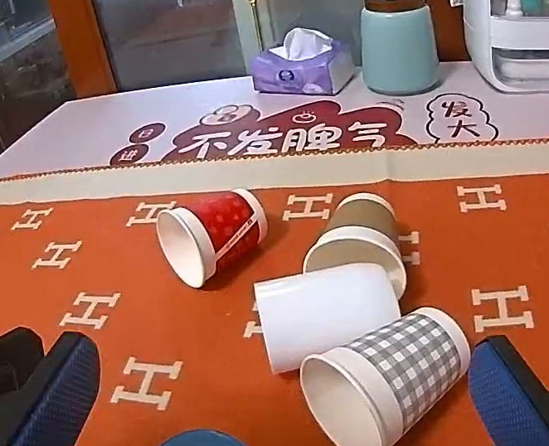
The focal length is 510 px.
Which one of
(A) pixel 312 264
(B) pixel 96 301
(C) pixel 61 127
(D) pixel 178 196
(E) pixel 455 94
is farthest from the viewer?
(C) pixel 61 127

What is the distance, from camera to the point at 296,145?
2.067 feet

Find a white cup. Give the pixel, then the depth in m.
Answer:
(329, 312), 0.324 m

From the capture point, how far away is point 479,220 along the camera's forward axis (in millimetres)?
446

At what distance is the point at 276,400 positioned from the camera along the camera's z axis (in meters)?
0.333

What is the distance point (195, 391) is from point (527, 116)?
20.60 inches

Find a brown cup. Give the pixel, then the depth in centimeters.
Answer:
[358, 240], 35.2 centimeters

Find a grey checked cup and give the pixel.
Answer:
(391, 381)

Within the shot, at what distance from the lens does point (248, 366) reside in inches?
14.18

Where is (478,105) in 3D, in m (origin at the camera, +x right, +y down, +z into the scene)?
(0.276, -0.158, 0.640)

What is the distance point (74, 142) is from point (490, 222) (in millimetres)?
632

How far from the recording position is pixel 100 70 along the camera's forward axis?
3.061 feet

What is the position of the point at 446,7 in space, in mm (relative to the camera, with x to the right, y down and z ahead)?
(284, -355, 755)

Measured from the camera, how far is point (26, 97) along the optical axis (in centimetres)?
155.5

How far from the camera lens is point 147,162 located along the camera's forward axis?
655mm

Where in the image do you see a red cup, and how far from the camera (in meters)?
[217, 234], 0.418 meters

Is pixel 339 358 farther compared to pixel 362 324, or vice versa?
pixel 362 324

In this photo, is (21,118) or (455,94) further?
(21,118)

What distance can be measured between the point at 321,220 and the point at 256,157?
162 millimetres

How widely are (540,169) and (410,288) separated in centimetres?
22.8

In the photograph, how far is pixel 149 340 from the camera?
0.397 meters
